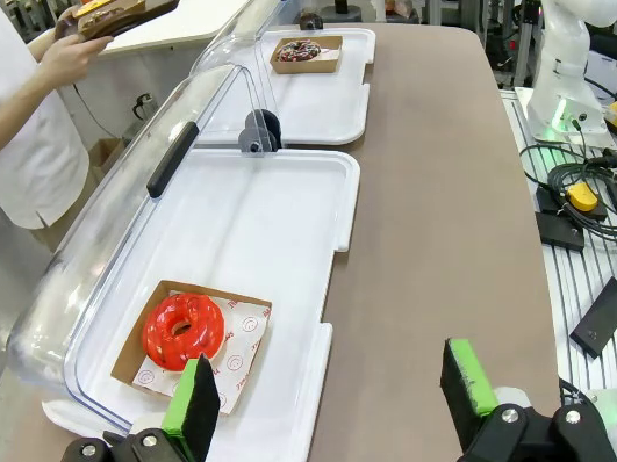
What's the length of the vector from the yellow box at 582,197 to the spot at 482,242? I get 35.7 centimeters.
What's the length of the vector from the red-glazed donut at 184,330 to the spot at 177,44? I get 102.3 centimeters.
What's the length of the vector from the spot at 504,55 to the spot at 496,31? I get 28.6 centimeters.
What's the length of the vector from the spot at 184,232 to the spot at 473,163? I get 43.6 centimeters.
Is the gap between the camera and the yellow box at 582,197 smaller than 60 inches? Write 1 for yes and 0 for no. 1
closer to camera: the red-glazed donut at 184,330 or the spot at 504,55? The red-glazed donut at 184,330 is the nearer one.
